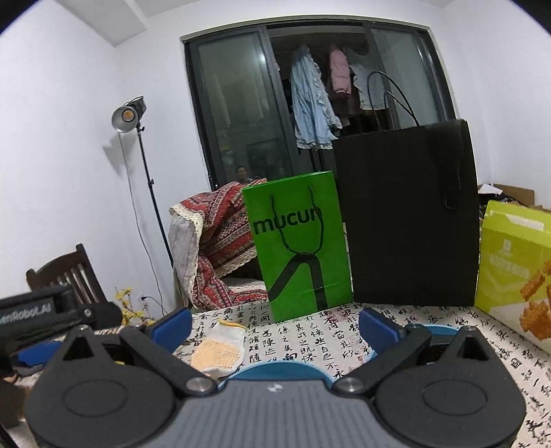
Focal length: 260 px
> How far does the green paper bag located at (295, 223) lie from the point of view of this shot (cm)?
Maybe 46.9 cm.
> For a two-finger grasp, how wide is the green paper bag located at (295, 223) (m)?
0.170 m wide.
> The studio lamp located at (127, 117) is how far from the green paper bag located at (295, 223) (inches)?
Just about 60.1 in.
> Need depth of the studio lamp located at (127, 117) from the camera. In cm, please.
129.5 cm from the camera.
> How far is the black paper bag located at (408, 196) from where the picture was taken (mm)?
Roughly 391 mm from the viewpoint.
